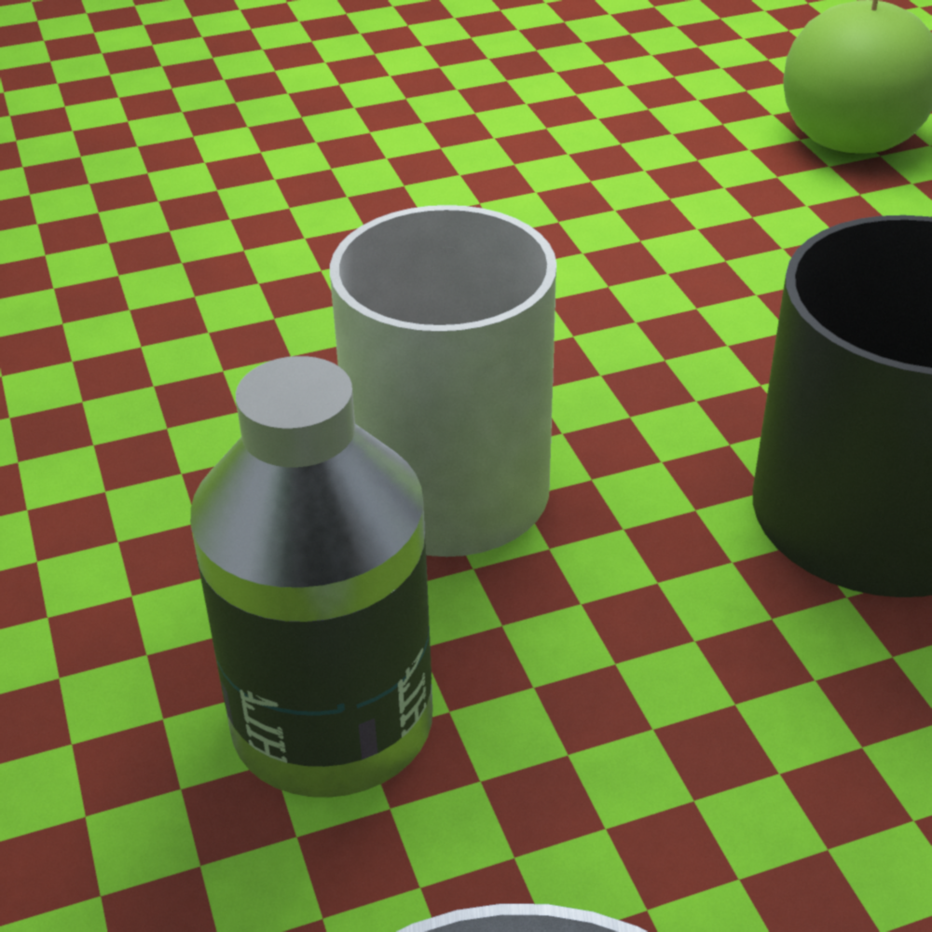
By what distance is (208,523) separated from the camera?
38.9 centimetres

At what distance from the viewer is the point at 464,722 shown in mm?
458

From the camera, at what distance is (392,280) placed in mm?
516

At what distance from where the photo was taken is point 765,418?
0.507 metres

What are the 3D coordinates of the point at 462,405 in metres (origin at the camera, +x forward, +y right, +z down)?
(0.470, -0.001, -0.019)

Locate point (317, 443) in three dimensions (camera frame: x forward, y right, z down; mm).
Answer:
(370, -38, -6)

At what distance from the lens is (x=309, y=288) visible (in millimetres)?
641

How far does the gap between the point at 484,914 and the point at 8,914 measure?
0.141 m

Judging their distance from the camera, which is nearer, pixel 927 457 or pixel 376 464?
pixel 376 464

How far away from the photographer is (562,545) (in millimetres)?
517

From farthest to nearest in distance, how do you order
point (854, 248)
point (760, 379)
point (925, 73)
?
point (925, 73), point (760, 379), point (854, 248)

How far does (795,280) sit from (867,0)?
0.282 meters

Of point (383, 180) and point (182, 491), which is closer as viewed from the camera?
point (182, 491)

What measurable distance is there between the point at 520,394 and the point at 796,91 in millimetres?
305

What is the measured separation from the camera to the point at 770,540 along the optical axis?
517mm

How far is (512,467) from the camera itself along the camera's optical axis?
496 mm

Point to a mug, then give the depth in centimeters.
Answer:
[454,375], 46.1 centimeters

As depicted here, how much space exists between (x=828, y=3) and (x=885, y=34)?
0.642 feet
